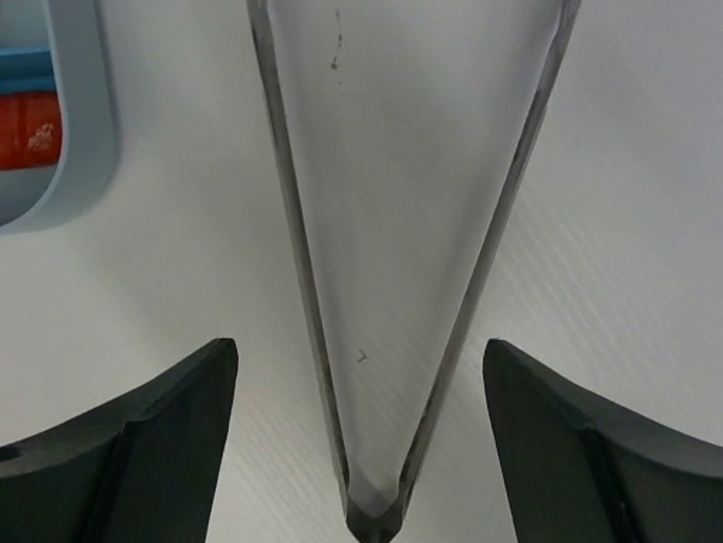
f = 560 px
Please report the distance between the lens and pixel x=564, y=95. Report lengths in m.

0.225 m

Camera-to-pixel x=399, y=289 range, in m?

0.235 m

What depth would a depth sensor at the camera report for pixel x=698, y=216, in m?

0.229 m

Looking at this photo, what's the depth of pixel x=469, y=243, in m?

0.232 m

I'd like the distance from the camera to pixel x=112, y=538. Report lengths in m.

0.078 m

